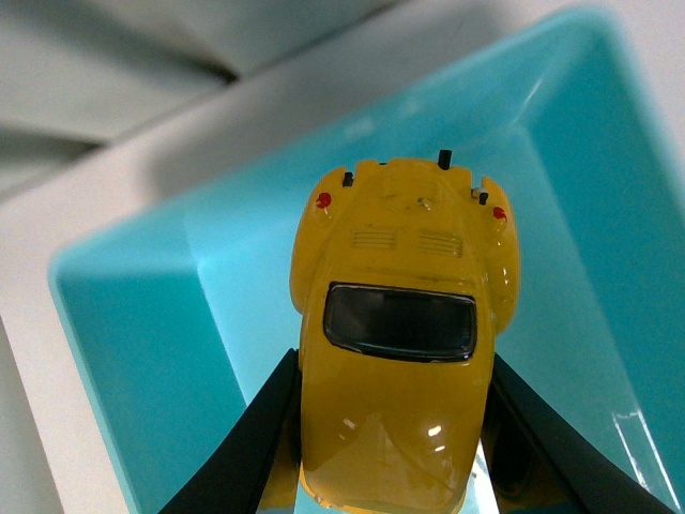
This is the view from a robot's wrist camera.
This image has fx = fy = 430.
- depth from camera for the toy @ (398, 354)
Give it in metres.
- 0.073 m
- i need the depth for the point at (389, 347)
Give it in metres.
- 0.073 m
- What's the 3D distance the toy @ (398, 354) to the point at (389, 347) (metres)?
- 0.002 m
